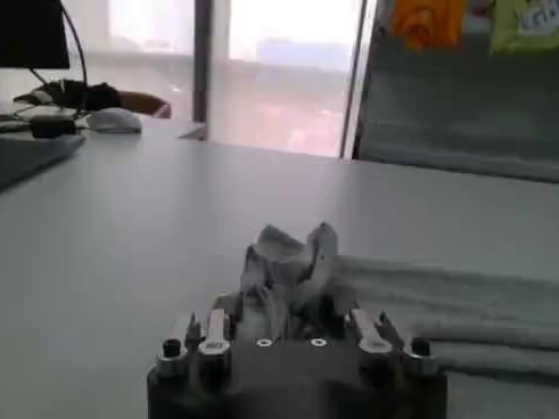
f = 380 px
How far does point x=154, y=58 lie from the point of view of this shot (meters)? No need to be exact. ~1.78 m
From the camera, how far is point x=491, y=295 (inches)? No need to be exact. ~10 in
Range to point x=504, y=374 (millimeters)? ~190 mm
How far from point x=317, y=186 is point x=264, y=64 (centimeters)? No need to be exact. ~137 cm
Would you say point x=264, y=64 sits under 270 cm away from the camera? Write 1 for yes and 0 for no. 1
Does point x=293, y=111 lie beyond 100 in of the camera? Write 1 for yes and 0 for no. 0
